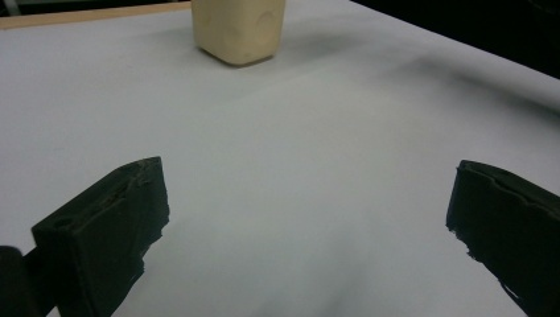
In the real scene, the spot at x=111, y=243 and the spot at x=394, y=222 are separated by 17.3 cm, point to point.
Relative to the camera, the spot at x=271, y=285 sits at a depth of 14.7 cm.
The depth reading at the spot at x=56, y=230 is 5.6 cm.
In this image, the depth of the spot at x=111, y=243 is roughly 6.6 cm.
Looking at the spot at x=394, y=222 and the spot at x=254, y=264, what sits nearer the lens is the spot at x=254, y=264.
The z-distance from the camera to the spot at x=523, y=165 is 26.9 cm.
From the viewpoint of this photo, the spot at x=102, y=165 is 18.7 cm away.
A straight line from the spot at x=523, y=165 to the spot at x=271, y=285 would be 27.2 cm long.
